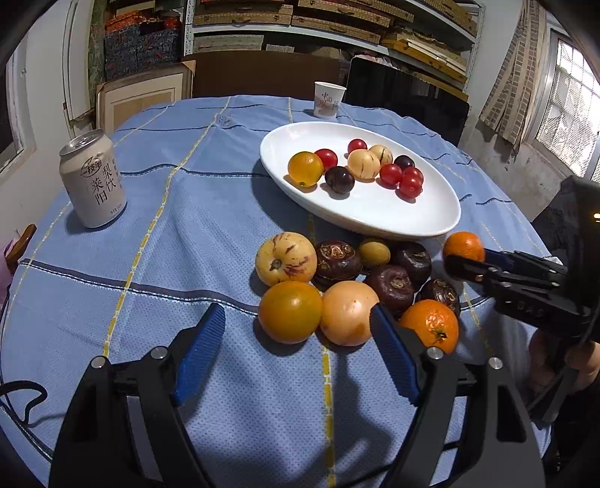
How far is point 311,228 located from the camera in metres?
0.215

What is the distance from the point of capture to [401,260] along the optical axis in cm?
17.9

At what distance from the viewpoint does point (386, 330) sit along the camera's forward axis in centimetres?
9.2

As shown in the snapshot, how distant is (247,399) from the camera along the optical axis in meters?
0.110

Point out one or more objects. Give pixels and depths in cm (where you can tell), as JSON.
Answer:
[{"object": "pale orange fruit", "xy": [349, 314], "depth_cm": 13.2}, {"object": "orange-yellow tomato", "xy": [291, 312], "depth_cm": 12.0}, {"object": "drink can", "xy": [94, 180]}, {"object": "white oval plate", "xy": [375, 222]}, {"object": "striped pale melon", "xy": [286, 259], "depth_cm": 14.3}, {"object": "paper cup", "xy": [329, 100], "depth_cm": 43.0}]

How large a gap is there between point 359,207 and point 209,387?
0.210 meters

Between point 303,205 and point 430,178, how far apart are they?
22.6 cm

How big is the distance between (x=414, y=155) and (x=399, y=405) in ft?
1.127

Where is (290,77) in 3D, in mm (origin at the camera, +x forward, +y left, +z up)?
(1038, 35, 952)

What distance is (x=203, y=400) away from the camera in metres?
0.104

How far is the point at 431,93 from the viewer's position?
106.6 cm

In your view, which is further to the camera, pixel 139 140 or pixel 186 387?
pixel 139 140

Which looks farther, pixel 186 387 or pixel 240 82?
pixel 240 82

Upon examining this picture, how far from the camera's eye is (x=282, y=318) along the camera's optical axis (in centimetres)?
11.8

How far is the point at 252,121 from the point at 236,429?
0.458 m

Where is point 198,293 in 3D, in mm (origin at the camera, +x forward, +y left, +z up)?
(150, 69, -32)

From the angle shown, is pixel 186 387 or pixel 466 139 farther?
pixel 466 139

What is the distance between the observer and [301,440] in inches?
3.81
